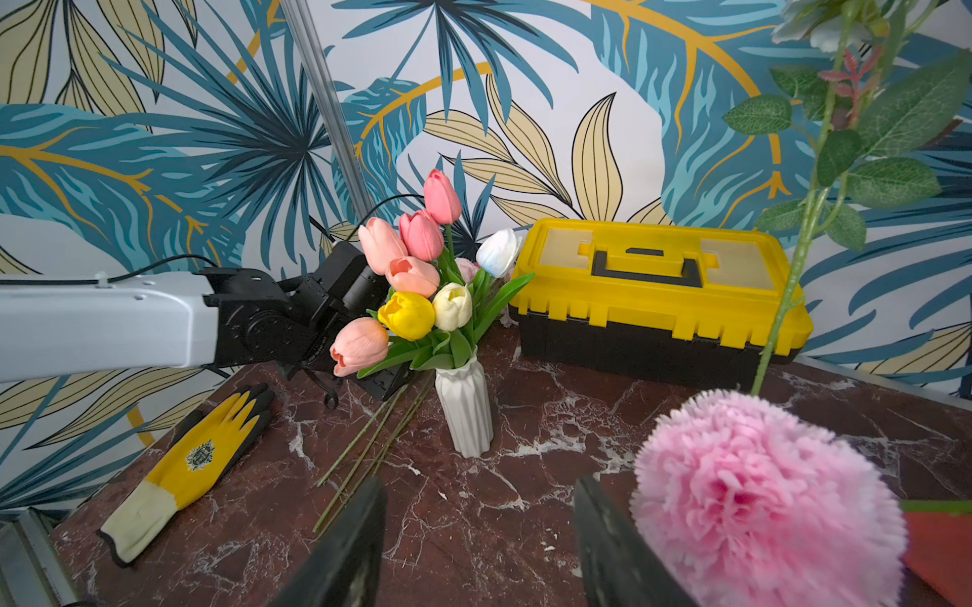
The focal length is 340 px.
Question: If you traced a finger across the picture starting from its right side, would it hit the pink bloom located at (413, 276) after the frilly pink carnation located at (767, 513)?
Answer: yes

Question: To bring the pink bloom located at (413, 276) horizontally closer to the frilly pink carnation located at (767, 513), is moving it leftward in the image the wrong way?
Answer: yes

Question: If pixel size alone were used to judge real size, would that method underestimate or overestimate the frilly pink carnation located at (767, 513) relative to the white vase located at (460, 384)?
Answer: overestimate

